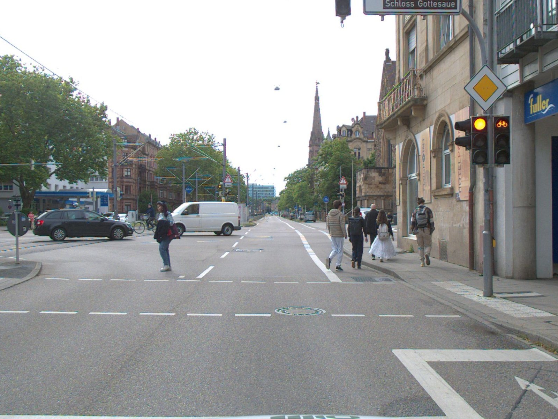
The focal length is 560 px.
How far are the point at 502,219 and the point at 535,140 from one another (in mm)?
1776

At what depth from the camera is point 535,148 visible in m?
12.1

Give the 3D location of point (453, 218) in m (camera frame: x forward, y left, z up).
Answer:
(15.25, -4.74, -0.23)

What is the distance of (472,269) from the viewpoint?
44.1 feet

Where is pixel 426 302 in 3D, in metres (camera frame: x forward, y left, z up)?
(9.26, -2.43, -1.46)

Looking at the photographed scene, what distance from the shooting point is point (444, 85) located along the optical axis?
1588 cm

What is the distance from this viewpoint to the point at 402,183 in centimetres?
2107

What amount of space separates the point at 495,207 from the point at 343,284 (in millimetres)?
4006

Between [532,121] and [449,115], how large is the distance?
371 cm

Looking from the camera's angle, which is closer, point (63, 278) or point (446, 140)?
point (63, 278)

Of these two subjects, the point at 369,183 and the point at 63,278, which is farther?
the point at 369,183

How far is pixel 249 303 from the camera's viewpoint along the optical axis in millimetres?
9080

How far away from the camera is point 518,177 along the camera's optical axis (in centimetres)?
1213

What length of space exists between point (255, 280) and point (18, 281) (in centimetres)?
481

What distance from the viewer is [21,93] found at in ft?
211

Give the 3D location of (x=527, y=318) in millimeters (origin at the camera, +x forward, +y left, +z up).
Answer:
(7773, -3436, -1439)

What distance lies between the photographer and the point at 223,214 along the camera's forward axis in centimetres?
3384

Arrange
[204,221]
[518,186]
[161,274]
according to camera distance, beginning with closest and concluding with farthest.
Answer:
[518,186]
[161,274]
[204,221]

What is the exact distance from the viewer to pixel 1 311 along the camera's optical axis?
8128mm

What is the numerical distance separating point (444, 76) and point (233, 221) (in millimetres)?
20106

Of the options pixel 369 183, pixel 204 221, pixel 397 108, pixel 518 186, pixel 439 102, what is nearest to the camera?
pixel 518 186

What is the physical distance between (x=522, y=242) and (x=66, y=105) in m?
67.8

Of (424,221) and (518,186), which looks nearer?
(518,186)
